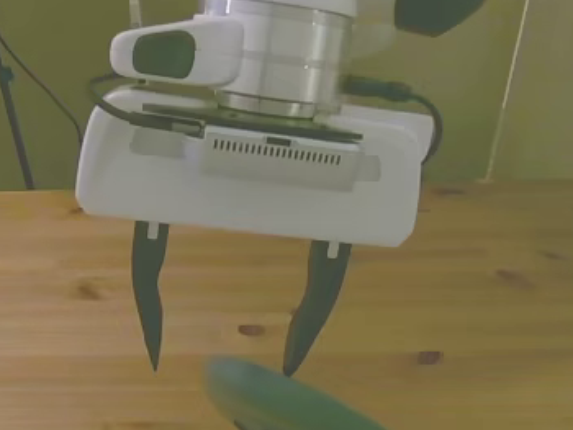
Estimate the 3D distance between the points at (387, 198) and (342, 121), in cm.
5.3
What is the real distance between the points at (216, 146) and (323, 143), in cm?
6.0
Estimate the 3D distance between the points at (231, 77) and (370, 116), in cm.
8.6
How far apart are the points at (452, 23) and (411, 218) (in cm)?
13.1
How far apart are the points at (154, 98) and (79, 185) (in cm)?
6.5
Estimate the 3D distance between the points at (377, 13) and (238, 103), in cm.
13.2
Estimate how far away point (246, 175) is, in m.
0.36
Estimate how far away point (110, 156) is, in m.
0.35
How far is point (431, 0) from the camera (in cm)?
38.3
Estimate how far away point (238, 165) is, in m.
0.36
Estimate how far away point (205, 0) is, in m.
0.33
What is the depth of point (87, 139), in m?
0.34
